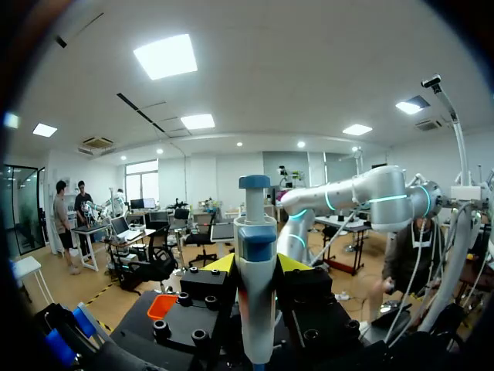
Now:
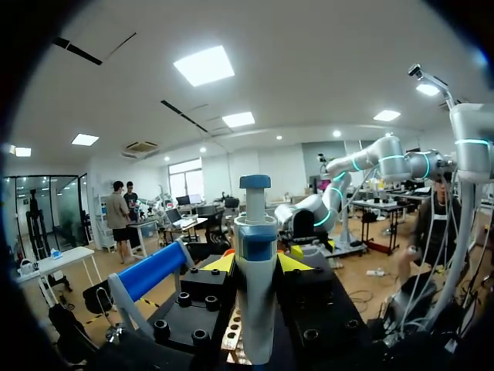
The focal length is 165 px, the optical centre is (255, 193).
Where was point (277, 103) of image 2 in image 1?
[241, 107]
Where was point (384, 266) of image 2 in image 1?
[349, 289]
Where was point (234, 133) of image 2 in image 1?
[192, 136]
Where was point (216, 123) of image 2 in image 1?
[174, 123]
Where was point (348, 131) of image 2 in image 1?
[313, 143]
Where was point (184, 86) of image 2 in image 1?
[143, 79]
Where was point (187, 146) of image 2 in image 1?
[144, 146]
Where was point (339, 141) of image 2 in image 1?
[302, 151]
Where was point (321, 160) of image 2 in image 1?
[282, 173]
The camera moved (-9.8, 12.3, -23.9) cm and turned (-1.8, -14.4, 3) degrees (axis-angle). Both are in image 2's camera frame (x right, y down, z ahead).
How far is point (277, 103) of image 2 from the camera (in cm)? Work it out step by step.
Match in image 1: (241, 107)
Lens distortion: too large to triangulate
Estimated depth: about 270.8 cm
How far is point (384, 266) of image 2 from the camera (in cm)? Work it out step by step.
Match in image 1: (349, 289)
Lens distortion: too large to triangulate
Estimated depth: about 147.2 cm
